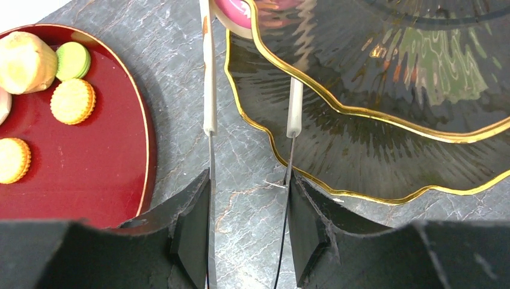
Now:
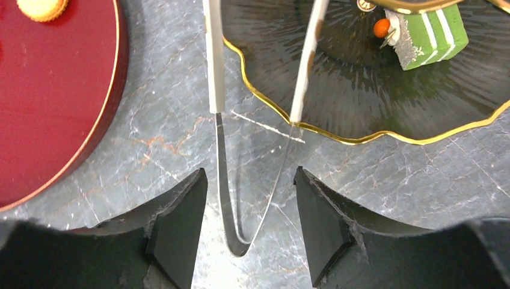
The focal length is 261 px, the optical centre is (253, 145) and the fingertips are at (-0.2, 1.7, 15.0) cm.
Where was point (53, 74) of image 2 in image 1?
[89, 170]
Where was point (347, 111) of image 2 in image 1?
[383, 169]
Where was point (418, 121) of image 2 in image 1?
[460, 170]
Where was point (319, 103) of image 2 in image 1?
[351, 168]
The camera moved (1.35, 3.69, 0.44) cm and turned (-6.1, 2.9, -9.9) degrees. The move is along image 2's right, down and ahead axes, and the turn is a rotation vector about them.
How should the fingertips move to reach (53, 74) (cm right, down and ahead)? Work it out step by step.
Same point in image 1: (89, 170)
Lens distortion: small
Corrected for the turn = (89, 170) rotated by (6.1, -2.9, 9.9) degrees = (70, 112)
Disparity in y = 112 - 74 = 38 px
Pixels from centre = 112 - 145 = -33 px
Depth = (focal length * move down - pixels from centre * move ahead) / disparity = (261 * 3.69 - (-33) * 0.44) / 38 = (963.09 - (-14.52)) / 38 = 977.61 / 38 = 25.7 cm
Right of the camera ≈ -19.9 cm
Down from the camera ≈ -7.1 cm
From the fingertips = (right, down, depth) - fingertips = (-19.9, -7.1, 25.7) - (-0.2, 1.7, 15.0) = (-19.7, -8.8, 10.7) cm
Between the fingers? no
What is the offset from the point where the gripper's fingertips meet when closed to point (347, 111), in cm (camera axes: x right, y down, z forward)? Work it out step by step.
Same point in image 1: (383, 169)
Lens distortion: small
Corrected for the turn = (383, 169) rotated by (6.1, -2.9, 9.9) degrees = (362, 161)
Disparity in y = 161 - 111 = 50 px
Pixels from centre = 161 - 145 = 16 px
Depth = (focal length * move down - pixels from centre * move ahead) / disparity = (261 * 3.69 - 16 * 0.44) / 50 = (963.09 - 7.04) / 50 = 956.05 / 50 = 19.1 cm
Right of the camera = (x - centre x) * depth / focal length = (347 - 253) * 19.1 / 261 = 6.9 cm
Down from the camera = (y - centre y) * depth / focal length = (111 - 145) * 19.1 / 261 = -2.5 cm
From the fingertips = (right, down, depth) - fingertips = (6.9, -2.5, 19.1) - (-0.2, 1.7, 15.0) = (7.1, -4.2, 4.1) cm
Between the fingers? no
